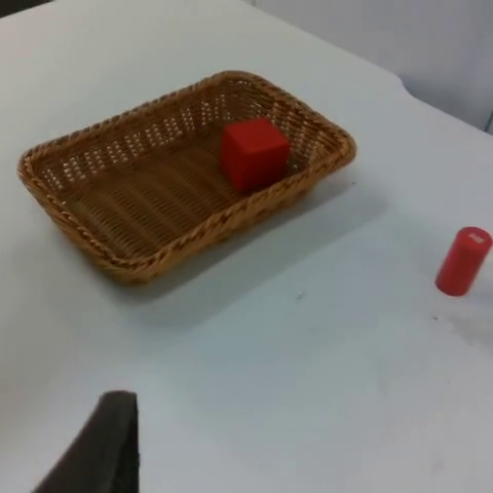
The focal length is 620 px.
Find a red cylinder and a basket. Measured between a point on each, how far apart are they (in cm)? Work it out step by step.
Red cylinder: at (462, 262), depth ≈ 53.4 cm
Basket: at (135, 262), depth ≈ 51.0 cm
Gap across the image ≈ 27.6 cm
Depth gap = 53.4 - 51.0 = 2.4 cm
Straight-line distance = √(gap across the image² + depth gap²) = √(27.6² + 2.4²) = 27.7 cm
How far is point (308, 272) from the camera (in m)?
0.58
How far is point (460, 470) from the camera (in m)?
0.45
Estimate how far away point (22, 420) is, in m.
0.47
